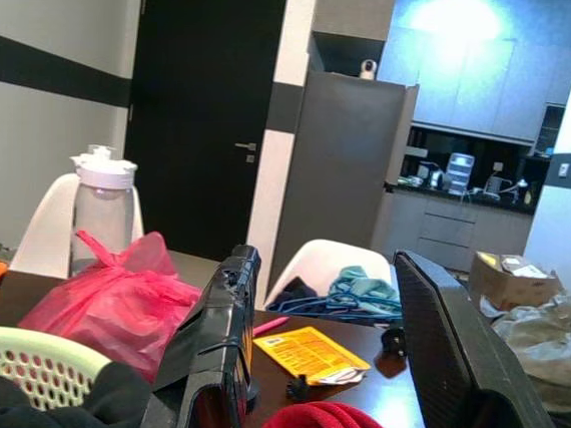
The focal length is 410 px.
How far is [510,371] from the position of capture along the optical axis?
67 mm

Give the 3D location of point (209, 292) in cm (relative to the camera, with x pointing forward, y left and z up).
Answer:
(8.7, 1.6, -1.7)

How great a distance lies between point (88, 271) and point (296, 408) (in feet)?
1.030

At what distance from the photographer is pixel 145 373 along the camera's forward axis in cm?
40.3

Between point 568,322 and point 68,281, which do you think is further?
point 568,322

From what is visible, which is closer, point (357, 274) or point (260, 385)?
point (260, 385)

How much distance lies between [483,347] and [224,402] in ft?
0.150

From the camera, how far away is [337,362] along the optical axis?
545mm

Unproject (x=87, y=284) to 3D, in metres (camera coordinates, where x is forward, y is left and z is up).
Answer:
(0.447, 0.220, -0.078)

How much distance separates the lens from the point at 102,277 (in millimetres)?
450

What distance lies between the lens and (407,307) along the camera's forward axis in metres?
0.095

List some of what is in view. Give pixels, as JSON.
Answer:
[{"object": "dark door", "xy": [201, 103]}, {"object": "tall fridge", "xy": [352, 163]}]

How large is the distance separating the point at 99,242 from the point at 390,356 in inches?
17.12

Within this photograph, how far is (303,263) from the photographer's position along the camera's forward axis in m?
1.047

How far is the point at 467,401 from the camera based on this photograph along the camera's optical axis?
6.6 cm

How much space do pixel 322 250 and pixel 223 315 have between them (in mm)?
990

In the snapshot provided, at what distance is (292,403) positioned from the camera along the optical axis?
1.485ft

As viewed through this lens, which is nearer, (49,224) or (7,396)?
(7,396)
